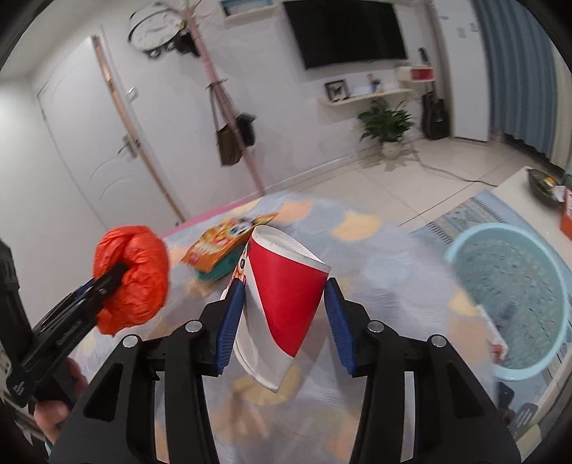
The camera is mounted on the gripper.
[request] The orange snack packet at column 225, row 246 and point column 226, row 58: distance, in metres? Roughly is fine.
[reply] 1.57 m.
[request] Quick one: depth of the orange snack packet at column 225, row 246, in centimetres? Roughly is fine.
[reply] 23 cm.
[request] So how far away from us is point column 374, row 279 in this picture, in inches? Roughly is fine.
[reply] 7 in.
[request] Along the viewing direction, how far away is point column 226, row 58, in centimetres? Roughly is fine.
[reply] 114 cm.
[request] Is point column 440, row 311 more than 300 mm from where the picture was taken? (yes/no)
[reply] No.
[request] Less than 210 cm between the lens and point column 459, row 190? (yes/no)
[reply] Yes.
